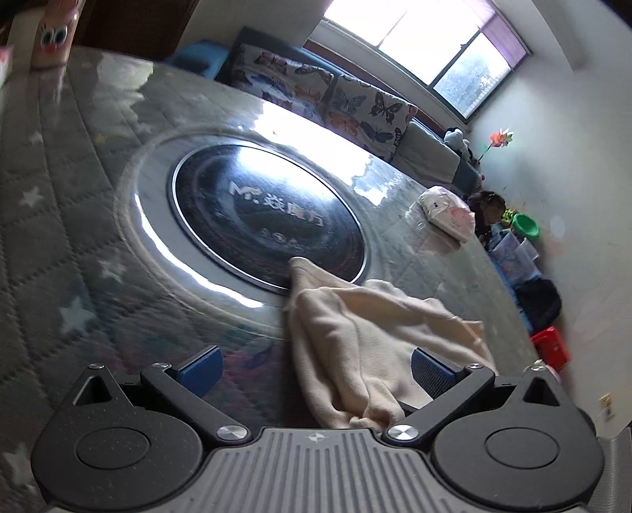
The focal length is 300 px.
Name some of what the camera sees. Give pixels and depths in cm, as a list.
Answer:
- bench (79,244): 15.4 cm

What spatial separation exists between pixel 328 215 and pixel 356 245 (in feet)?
0.166

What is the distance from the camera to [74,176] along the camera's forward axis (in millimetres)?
177

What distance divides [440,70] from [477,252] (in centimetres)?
277.0

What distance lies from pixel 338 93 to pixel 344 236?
168.1cm

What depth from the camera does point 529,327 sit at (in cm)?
160.3

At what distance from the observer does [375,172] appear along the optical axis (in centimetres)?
55.3

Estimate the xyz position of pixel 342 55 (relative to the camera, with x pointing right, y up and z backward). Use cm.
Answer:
(21.3, 189.5, -198.3)

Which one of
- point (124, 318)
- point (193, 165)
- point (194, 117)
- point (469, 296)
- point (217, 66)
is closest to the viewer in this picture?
point (124, 318)

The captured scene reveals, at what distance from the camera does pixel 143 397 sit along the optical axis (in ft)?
0.253

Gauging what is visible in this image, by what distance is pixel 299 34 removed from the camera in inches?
56.40

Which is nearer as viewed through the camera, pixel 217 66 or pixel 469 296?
pixel 469 296

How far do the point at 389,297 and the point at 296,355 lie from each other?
0.107 m

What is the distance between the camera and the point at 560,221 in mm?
1744

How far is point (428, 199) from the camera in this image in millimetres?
568

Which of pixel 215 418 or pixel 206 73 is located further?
pixel 206 73

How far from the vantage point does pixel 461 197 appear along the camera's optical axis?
7.743ft

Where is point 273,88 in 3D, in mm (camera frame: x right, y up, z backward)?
(-245, 1049, -1377)
